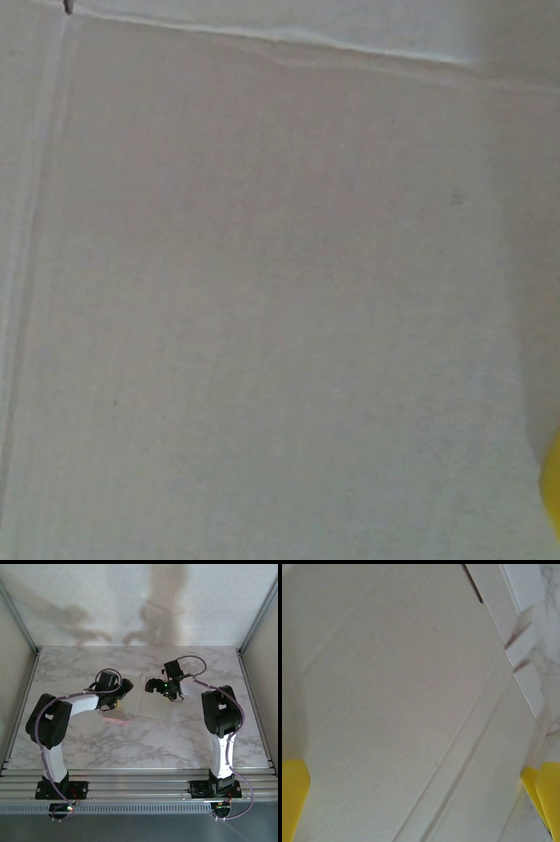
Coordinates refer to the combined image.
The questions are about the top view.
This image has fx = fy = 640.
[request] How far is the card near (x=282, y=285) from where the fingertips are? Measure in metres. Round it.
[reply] Estimated at 0.03 m.
